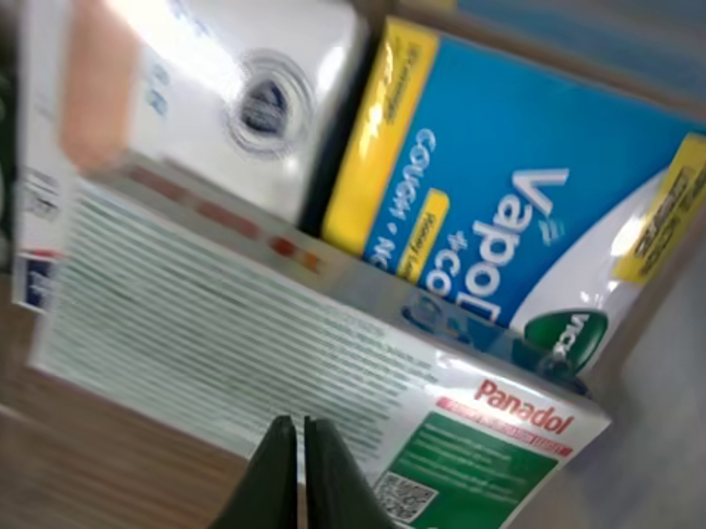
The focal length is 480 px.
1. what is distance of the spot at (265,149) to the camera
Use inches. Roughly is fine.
Depth: 4 in.
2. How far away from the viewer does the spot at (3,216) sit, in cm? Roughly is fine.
The spot at (3,216) sits about 14 cm away.
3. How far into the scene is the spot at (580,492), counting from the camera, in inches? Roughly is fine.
7 in or so.
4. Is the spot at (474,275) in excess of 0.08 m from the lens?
yes
